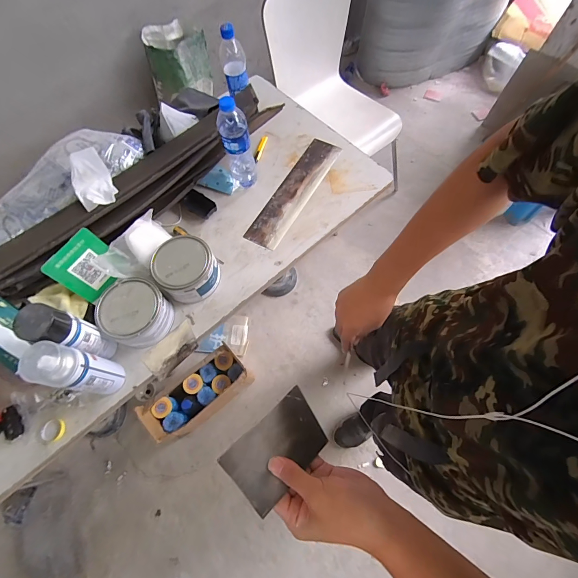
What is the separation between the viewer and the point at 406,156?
1751 millimetres

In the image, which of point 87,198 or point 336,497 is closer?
point 336,497

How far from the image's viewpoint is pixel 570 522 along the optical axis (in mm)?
244

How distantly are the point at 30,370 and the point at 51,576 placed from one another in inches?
44.35

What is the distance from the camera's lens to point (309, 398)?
130.9 centimetres

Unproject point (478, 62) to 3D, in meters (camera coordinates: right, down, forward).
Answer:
(1.173, -1.405, 1.996)

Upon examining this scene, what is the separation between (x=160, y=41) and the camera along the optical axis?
1.333 metres

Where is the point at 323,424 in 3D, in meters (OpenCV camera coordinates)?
(0.135, 0.526, 1.249)

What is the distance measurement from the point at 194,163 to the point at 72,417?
23.72 inches

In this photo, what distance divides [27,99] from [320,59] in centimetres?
116.4

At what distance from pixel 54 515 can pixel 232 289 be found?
117.2 centimetres

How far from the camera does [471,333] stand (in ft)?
1.300

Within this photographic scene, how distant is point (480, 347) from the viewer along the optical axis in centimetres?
34.4

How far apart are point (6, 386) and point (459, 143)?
216.8cm

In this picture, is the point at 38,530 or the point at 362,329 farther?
the point at 38,530

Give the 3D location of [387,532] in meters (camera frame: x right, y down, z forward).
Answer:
(0.093, 0.230, 0.304)

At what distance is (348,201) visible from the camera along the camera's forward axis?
0.815m

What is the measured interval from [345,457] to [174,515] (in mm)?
660

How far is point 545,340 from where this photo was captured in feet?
0.864

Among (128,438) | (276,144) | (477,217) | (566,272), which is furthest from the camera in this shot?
(128,438)

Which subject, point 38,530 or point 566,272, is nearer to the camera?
point 566,272

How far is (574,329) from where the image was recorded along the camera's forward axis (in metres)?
0.243

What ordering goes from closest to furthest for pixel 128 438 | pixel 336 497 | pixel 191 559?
pixel 336 497 < pixel 191 559 < pixel 128 438
